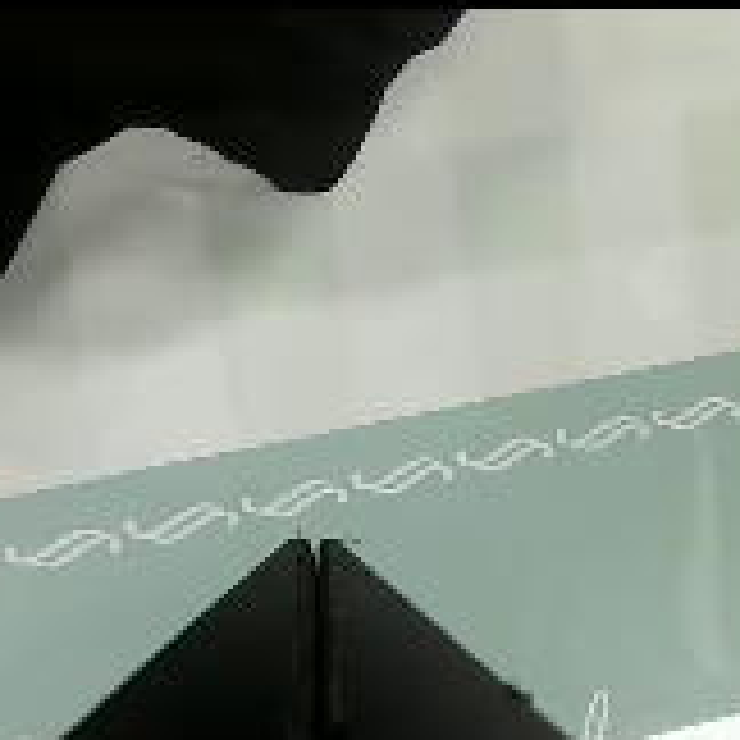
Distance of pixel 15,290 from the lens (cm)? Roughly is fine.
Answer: 30
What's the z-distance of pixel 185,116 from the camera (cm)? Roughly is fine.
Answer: 30
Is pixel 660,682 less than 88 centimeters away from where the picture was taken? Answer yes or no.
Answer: yes
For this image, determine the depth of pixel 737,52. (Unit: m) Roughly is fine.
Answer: 0.36
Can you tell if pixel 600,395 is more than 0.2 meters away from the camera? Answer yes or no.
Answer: yes
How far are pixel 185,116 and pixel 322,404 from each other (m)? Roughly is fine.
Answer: 0.09
